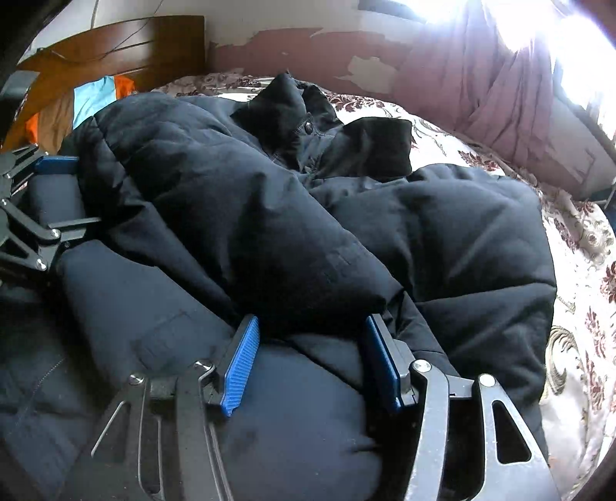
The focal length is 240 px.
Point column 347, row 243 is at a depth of 11 cm.
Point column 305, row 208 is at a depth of 11 cm.
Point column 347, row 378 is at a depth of 9 cm.
